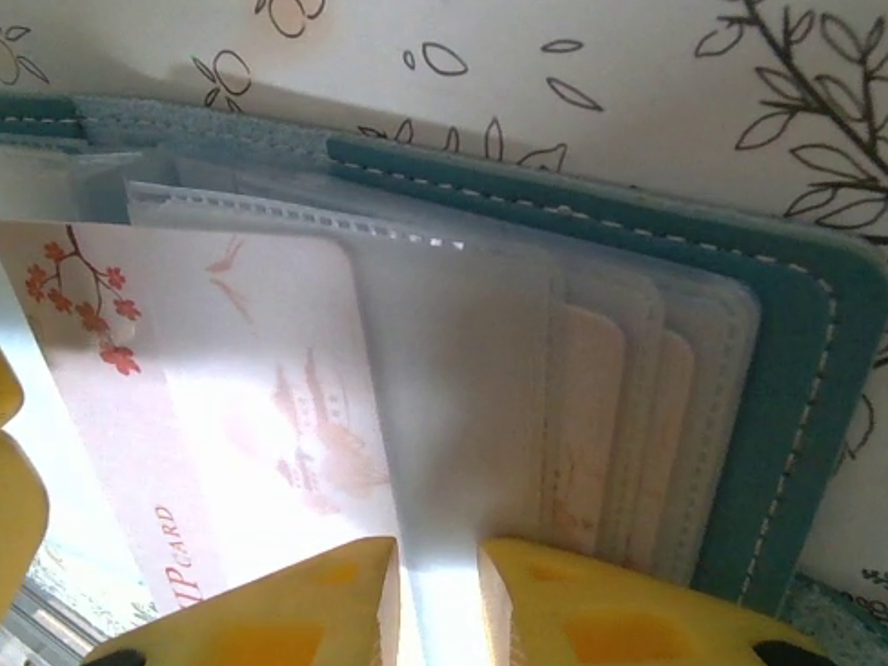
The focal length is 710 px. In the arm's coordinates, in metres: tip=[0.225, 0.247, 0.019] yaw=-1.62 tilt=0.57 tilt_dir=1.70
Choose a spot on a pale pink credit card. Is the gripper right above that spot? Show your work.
Pale pink credit card: pixel (208, 359)
Going straight down, the gripper lands at: (453, 557)
Offset right in the picture ≈ -0.032 m
Offset up in the picture ≈ 0.024 m
Picture right, in the arm's axes = (cos(yaw), sin(yaw)) = (cos(-1.62), sin(-1.62)) = (-0.049, -0.999)
Picture up, in the arm's axes = (-sin(yaw), cos(yaw)) = (0.999, -0.049)
Move = offset right · picture right + offset up · picture up = -0.032 · (-0.049, -0.999) + 0.024 · (0.999, -0.049) = (0.026, 0.031) m
Goal = tip + move = (0.225, 0.247) + (0.026, 0.031) = (0.251, 0.278) m
Length of the move = √(0.026² + 0.031²) = 0.040 m
Lined up (within 0.02 m)? 0.040 ≥ 0.02, so no
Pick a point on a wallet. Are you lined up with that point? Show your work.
Wallet: pixel (612, 373)
Going straight down, the gripper lands at: (453, 557)
Offset right in the picture ≈ 0.016 m
Offset up in the picture ≈ 0.034 m
Picture right, in the arm's axes = (cos(yaw), sin(yaw)) = (cos(-1.62), sin(-1.62)) = (-0.049, -0.999)
Picture up, in the arm's axes = (-sin(yaw), cos(yaw)) = (0.999, -0.049)
Move = offset right · picture right + offset up · picture up = 0.016 · (-0.049, -0.999) + 0.034 · (0.999, -0.049) = (0.033, -0.018) m
Goal = tip + move = (0.225, 0.247) + (0.033, -0.018) = (0.258, 0.229) m
Length of the move = √(0.033² + (-0.018)²) = 0.038 m
Lined up (within 0.02 m)? 0.038 ≥ 0.02, so no
